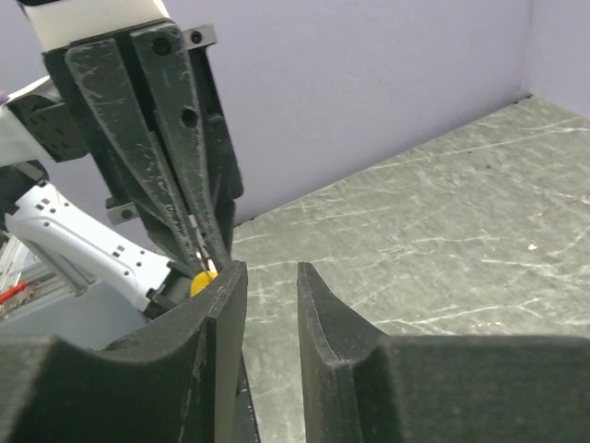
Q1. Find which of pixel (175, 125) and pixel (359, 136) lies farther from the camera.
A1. pixel (359, 136)

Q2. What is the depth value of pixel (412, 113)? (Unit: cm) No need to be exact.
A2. 82

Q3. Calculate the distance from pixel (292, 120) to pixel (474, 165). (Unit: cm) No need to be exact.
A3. 34

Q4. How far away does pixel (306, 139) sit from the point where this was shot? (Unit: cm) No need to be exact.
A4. 78

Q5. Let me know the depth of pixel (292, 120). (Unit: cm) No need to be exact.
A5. 75

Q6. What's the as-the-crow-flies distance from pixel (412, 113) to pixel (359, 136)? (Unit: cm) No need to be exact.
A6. 12

